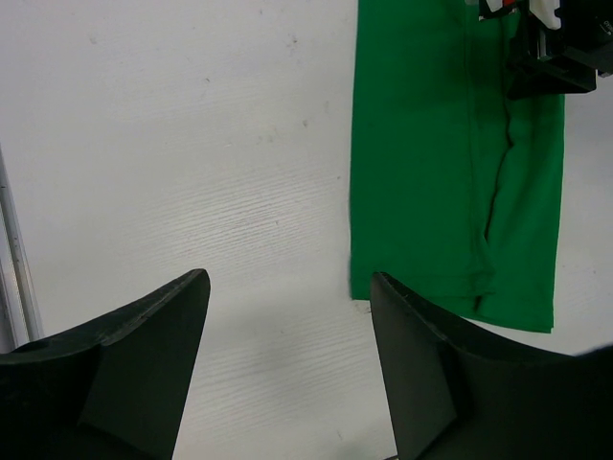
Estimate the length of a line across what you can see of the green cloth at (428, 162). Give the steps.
Physical span ~ 21.9 cm
Edges: (352, 159), (562, 168)
Span in the image = sqrt((562 - 352)**2 + (168 - 159)**2) = 210 px
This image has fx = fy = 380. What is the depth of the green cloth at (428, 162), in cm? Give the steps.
Distance from the camera = focal length * physical span / span in the image = 380 * 21.9 / 210 = 39.6 cm
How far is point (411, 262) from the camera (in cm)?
35.9
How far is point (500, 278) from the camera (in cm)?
36.7
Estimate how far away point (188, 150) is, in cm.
35.1
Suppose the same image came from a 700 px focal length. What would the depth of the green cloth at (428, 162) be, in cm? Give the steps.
Distance from the camera = focal length * physical span / span in the image = 700 * 21.9 / 210 = 73.0 cm
